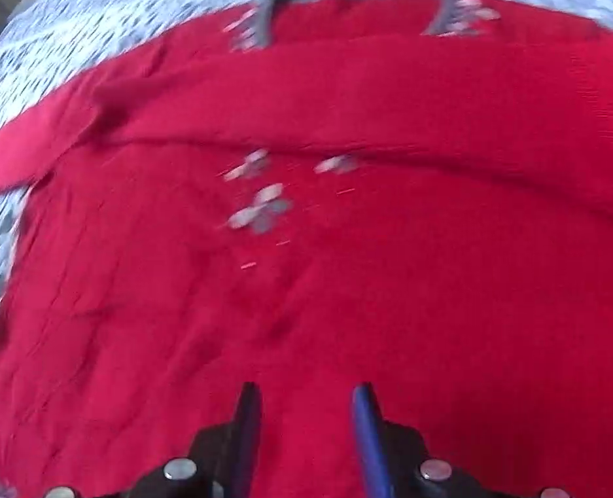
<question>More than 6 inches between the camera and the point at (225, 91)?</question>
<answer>Yes.</answer>
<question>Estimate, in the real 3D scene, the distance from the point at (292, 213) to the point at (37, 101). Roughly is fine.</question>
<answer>15 inches.</answer>
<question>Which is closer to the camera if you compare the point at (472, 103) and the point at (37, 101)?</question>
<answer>The point at (472, 103).</answer>
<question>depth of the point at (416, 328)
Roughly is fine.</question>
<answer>6 inches.</answer>
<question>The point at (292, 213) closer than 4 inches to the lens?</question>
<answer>No.</answer>
